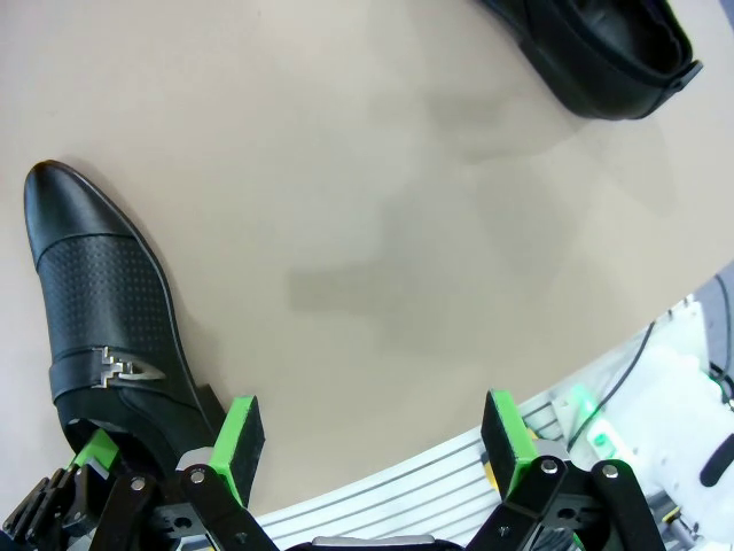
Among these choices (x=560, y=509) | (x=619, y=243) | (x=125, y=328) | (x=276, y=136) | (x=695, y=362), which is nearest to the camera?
(x=560, y=509)

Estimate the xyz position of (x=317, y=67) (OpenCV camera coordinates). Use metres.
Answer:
(-0.031, -0.135, 0.235)

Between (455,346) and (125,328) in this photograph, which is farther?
(455,346)

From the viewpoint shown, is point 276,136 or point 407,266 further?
point 407,266

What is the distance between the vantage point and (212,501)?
86 millimetres

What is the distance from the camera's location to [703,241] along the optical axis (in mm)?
265

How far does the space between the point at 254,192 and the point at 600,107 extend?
8.67 inches

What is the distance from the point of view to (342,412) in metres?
0.298

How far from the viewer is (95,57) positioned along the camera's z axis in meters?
0.224

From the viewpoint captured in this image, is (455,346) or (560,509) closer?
(560,509)

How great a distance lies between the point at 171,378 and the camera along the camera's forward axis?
0.755 feet

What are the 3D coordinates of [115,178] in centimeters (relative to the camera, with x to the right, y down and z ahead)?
(-17.8, -7.4, 25.0)

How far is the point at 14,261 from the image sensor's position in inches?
10.35

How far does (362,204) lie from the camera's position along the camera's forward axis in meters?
0.258

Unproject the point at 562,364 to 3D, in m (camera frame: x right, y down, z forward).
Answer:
(0.150, 0.062, 0.292)

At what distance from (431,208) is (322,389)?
148 millimetres

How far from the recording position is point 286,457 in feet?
1.015

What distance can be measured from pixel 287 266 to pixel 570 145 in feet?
0.684

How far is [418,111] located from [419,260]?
0.095m

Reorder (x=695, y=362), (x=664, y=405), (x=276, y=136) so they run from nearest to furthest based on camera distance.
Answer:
(x=276, y=136)
(x=664, y=405)
(x=695, y=362)

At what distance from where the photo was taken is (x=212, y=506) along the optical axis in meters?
0.084

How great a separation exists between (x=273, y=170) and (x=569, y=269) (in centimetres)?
21.3

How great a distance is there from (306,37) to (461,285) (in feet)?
0.629
